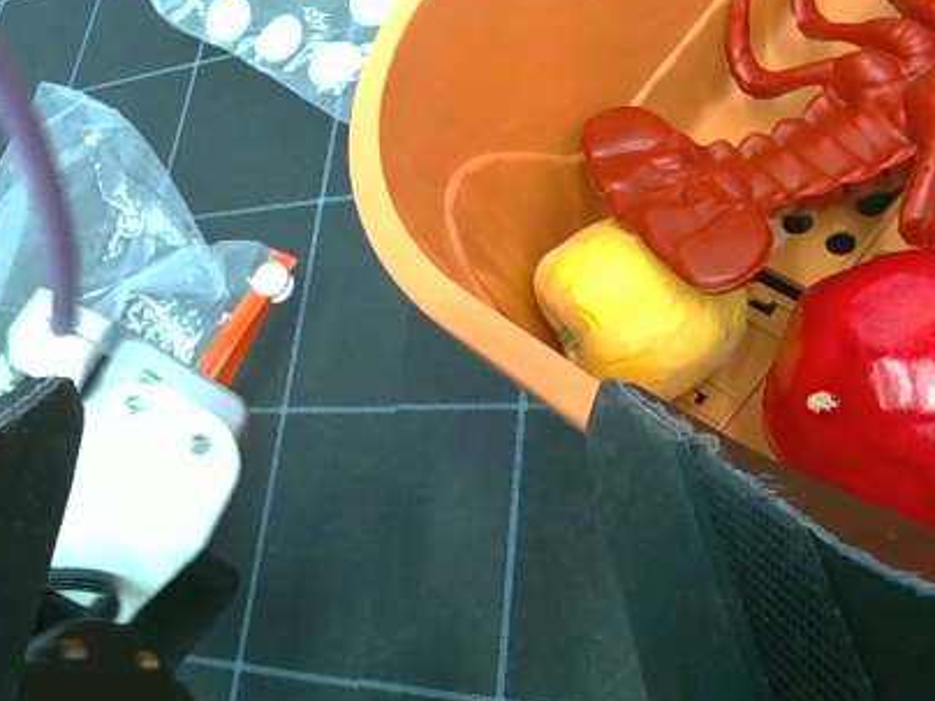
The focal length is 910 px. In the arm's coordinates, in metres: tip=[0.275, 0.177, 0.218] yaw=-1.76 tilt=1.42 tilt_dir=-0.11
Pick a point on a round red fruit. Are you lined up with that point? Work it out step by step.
Round red fruit: at (933, 385)
Spot straight below the gripper: (621, 625)
Gap right in the image ≈ 0.099 m
Gap up in the image ≈ 0.029 m
Image right, in the arm's axes = (cos(yaw), sin(yaw)) = (cos(-1.76), sin(-1.76)) = (-0.188, -0.982)
Image up, in the arm's axes = (-sin(yaw), cos(yaw)) = (0.982, -0.188)
Move = gap right × image right + gap up × image up = 0.099 × (-0.188, -0.982) + 0.029 × (0.982, -0.188) = (0.010, -0.103) m
Target = tip + move = (0.275, 0.177) + (0.010, -0.103) = (0.285, 0.074) m
Length of the move = √(0.010² + (-0.103)²) = 0.103 m
Lined up (within 0.02 m)? 0.103 ≥ 0.02, so no
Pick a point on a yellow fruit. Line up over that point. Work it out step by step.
Yellow fruit: at (642, 315)
Spot straight below the gripper: (621, 625)
Gap right in the image ≈ 0.035 m
Gap up in the image ≈ 0.070 m
Image right, in the arm's axes = (cos(yaw), sin(yaw)) = (cos(-1.76), sin(-1.76)) = (-0.188, -0.982)
Image up, in the arm's axes = (-sin(yaw), cos(yaw)) = (0.982, -0.188)
Move = gap right × image right + gap up × image up = 0.035 × (-0.188, -0.982) + 0.070 × (0.982, -0.188) = (0.062, -0.048) m
Target = tip + move = (0.275, 0.177) + (0.062, -0.048) = (0.337, 0.129) m
Length of the move = √(0.062² + (-0.048)²) = 0.078 m
Already lined up (within 0.02 m)? 0.078 ≥ 0.02, so no
